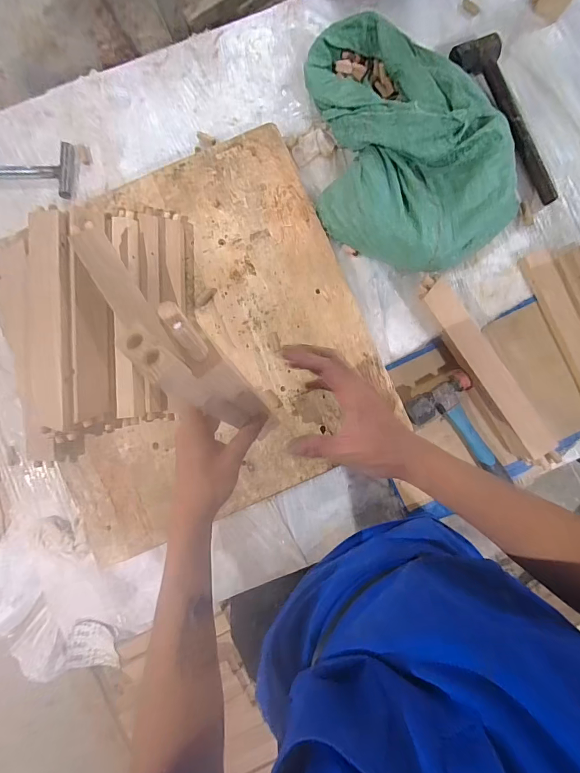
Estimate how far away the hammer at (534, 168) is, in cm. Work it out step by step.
Opposite edges: (461, 42), (558, 196)
True span across the view ≈ 33.6 cm
Span in pixels = √((558 − 461)² + (196 − 42)²) = 182 px
Focal length ≈ 380 px
Depth = focal length × true span / span in pixels = 380 × 33.6 / 182 = 70.2 cm
